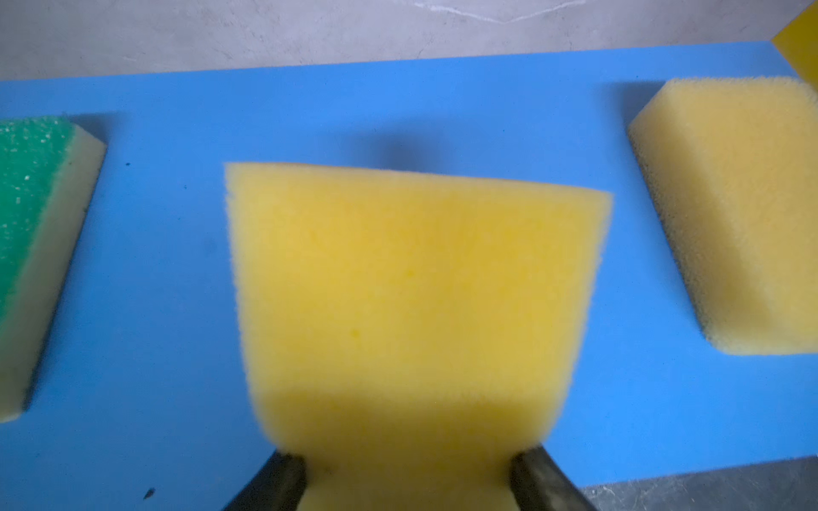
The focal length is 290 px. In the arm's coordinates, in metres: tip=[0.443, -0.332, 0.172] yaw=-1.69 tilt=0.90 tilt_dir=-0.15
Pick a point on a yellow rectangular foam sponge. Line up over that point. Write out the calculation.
Yellow rectangular foam sponge: at (722, 137)
Spot straight below the gripper: (404, 405)
Error right in the picture: about 0.133 m
Error up in the picture: about 0.093 m
Picture right, in the arm's axes = (cos(yaw), sin(yaw)) = (cos(-1.69), sin(-1.69)) = (-0.119, -0.993)
Picture up, in the arm's axes = (-sin(yaw), cos(yaw)) = (0.993, -0.119)
Move = error right * picture right + error up * picture up = 0.133 * (-0.119, -0.993) + 0.093 * (0.993, -0.119) = (0.077, -0.143) m
Goal = tip + move = (0.443, -0.332) + (0.077, -0.143) = (0.520, -0.475) m
Distance to move = sqrt(0.077^2 + (-0.143)^2) = 0.162 m
Lined up already (within 0.02 m)? 0.162 >= 0.02, so no
